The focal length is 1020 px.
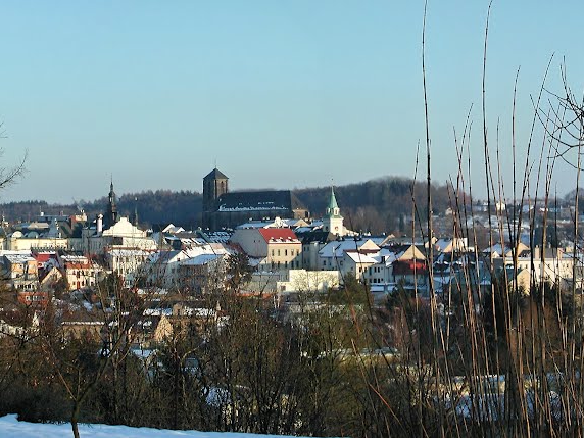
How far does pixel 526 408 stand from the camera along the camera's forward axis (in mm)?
2661

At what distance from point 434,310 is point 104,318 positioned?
9.17 metres

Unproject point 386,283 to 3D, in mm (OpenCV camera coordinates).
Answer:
(4833, 3310, 53149)

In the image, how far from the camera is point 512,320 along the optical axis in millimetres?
2798

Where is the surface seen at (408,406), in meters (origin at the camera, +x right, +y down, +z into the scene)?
(0.33, 0.53, 2.93)

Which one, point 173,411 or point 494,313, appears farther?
point 173,411

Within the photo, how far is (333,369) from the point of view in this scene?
14617mm

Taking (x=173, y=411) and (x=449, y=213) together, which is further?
(x=173, y=411)

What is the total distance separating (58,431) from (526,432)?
5.44 meters

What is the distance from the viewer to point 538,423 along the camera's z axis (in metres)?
2.70

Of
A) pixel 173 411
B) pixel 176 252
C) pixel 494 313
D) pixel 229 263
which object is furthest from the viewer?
pixel 176 252

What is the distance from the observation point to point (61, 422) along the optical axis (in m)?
9.49

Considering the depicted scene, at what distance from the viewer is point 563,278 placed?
11.1 ft

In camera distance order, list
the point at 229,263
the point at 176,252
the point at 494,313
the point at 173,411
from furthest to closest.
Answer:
the point at 176,252
the point at 229,263
the point at 173,411
the point at 494,313

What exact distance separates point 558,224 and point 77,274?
52.9 ft

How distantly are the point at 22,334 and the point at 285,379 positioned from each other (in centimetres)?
399

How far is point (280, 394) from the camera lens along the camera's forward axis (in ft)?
44.6

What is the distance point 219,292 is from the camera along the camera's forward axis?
57.4 ft

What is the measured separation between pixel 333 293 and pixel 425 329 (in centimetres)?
2271

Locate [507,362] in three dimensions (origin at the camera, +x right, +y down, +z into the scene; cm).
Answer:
(57, 38, 277)

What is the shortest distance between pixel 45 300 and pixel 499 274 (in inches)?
665

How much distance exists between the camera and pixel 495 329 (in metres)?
2.63

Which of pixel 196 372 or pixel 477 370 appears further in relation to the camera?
pixel 196 372
